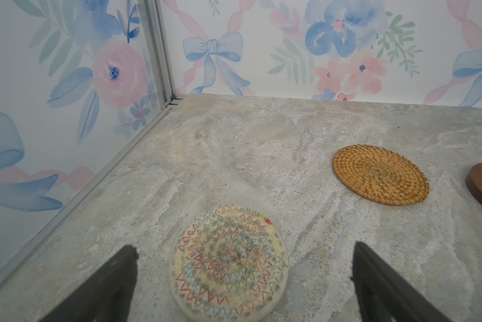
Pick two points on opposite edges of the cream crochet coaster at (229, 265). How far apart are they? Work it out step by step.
Physical size ≈ 10.1 cm
Opposite edges: (172, 262), (287, 265)
Size in the image = √((287 - 172)² + (265 - 262)²) = 115 px
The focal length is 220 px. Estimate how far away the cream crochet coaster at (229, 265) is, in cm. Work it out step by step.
Distance from the camera = focal length × physical size / size in the image = 220 × 10.1 / 115 = 19.3 cm
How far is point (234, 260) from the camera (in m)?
0.199
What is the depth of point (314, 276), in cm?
19.0
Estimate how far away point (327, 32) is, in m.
0.459
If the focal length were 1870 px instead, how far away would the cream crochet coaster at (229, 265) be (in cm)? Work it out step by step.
Distance from the camera = focal length × physical size / size in the image = 1870 × 10.1 / 115 = 164.2 cm
